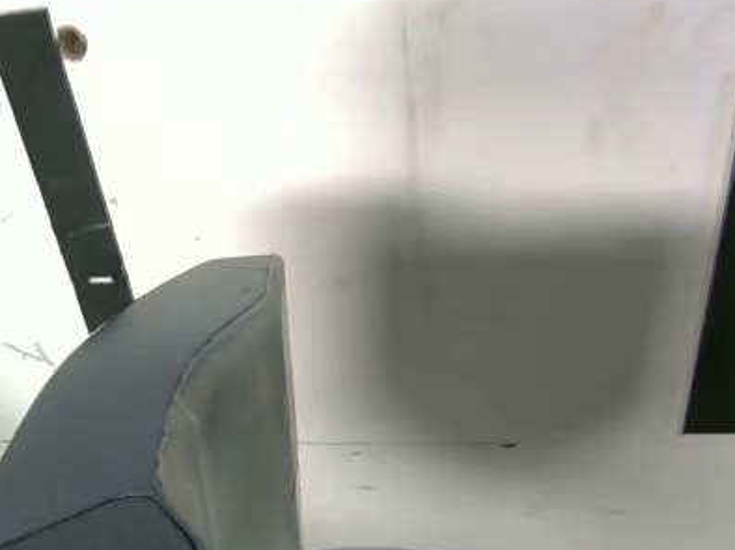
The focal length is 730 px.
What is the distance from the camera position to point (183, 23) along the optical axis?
0.614ft

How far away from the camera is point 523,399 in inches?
9.33

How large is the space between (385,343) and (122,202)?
3.59 inches

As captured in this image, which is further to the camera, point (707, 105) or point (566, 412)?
point (566, 412)

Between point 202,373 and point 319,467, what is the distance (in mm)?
178

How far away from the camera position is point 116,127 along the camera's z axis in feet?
0.661

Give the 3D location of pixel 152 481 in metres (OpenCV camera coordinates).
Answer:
(-0.022, 0.021, 0.072)

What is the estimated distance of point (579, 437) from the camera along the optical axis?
243mm

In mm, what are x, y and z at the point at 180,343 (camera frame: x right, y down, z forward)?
(-24, 9, 92)

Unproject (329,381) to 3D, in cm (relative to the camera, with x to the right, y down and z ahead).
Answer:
(-1.3, 3.5, 23.9)

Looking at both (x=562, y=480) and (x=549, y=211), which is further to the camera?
(x=562, y=480)

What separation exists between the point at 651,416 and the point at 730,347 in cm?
3.1

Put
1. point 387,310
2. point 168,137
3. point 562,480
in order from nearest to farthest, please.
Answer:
point 168,137, point 387,310, point 562,480

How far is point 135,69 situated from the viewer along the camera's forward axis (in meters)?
0.193

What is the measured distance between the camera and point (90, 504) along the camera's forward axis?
0.229 feet

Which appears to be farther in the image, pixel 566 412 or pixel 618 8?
pixel 566 412

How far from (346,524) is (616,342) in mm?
119

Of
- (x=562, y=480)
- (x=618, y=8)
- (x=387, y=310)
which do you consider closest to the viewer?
(x=618, y=8)

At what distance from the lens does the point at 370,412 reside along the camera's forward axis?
24.4 cm

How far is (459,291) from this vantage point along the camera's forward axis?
0.721ft

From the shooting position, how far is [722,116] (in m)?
0.193

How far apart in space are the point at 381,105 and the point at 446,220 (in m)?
0.037

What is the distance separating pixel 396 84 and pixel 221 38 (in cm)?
4.7
